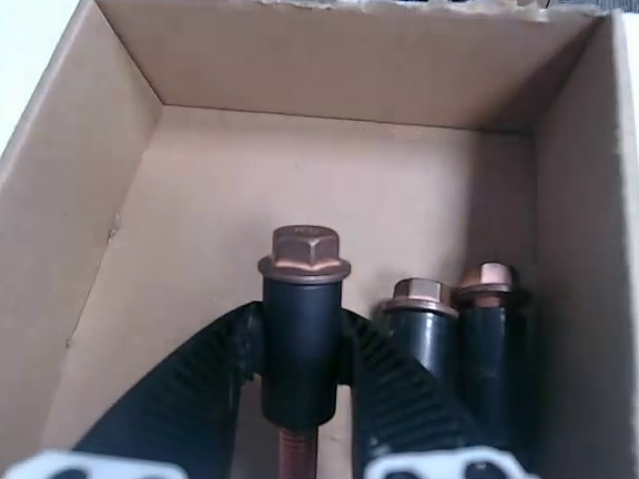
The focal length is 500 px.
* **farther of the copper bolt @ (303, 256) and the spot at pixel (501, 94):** the spot at pixel (501, 94)
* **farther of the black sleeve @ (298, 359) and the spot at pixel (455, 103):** the spot at pixel (455, 103)
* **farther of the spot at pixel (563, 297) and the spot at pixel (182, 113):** the spot at pixel (182, 113)
